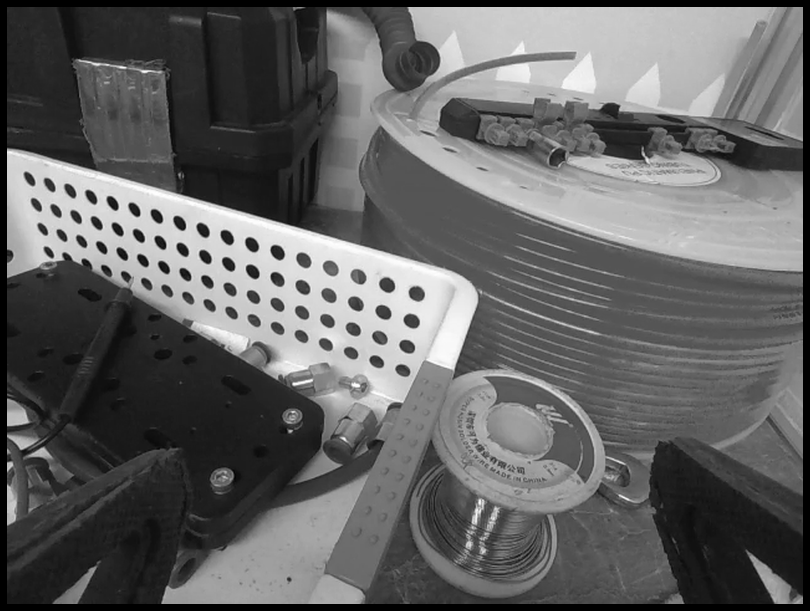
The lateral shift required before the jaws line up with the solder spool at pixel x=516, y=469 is 4 cm right.
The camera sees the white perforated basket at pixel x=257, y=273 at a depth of 26 cm.
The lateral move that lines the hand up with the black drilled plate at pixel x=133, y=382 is 12 cm left.
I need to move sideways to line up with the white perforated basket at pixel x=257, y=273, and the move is 8 cm left.
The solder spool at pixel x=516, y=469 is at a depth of 16 cm.
